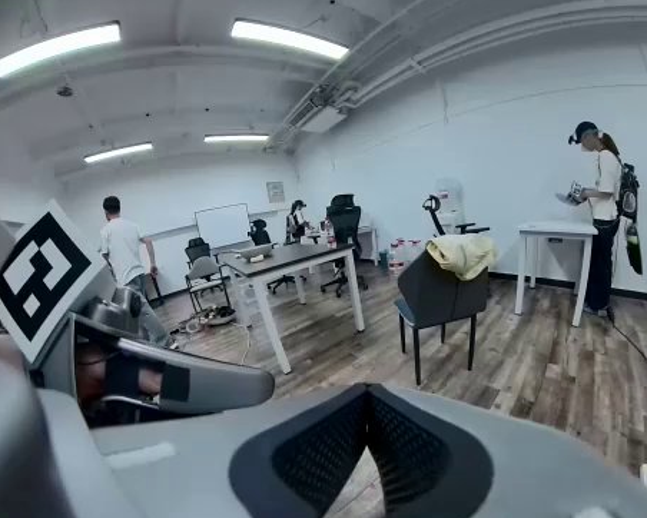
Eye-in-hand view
(1) Could you tell me how far apart the point at (518, 377) and the point at (394, 216) really are (meters)? No need to be exact.
Solution: 2.9
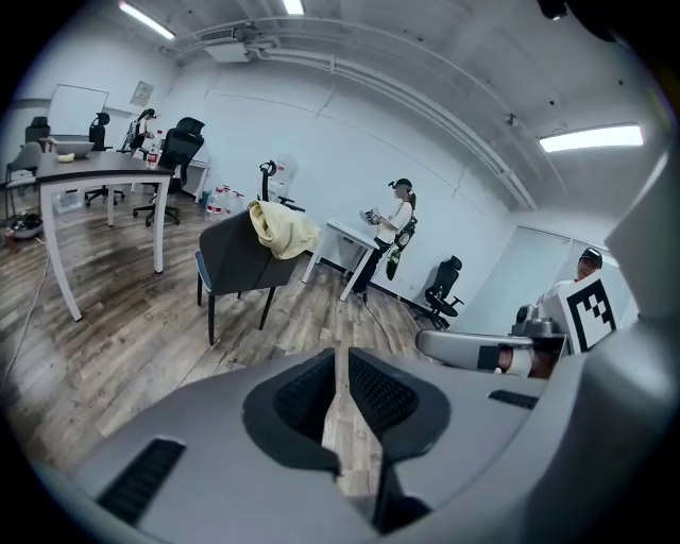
(2) Could you tell me how far apart the point at (296, 196) and the point at (333, 345) really are (meters)? No need to be exact.
Solution: 2.1
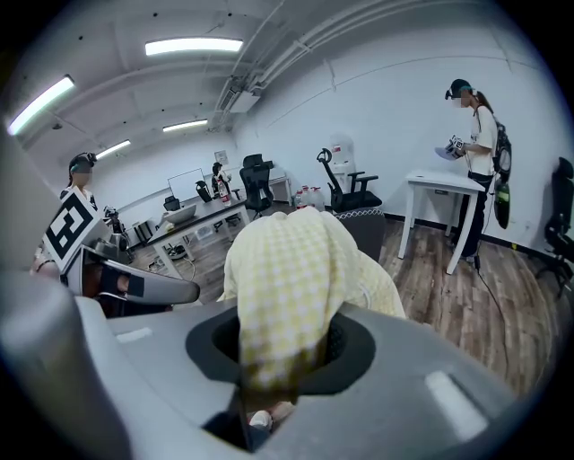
(3) Could you tell me how far apart the point at (340, 216) and the point at (276, 123) really are (meters)? No need to be exact.
Solution: 3.4
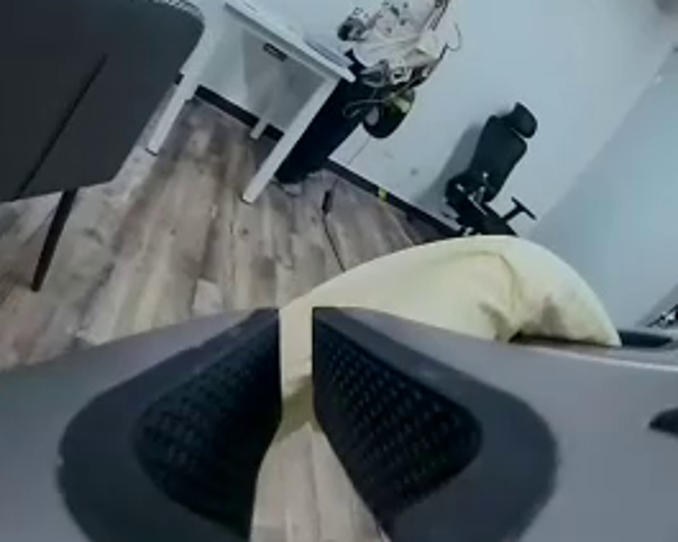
(4) Could you tell me how far apart the point at (221, 139) and the point at (185, 162) really are (meters)? No need to be exact.
Solution: 0.4
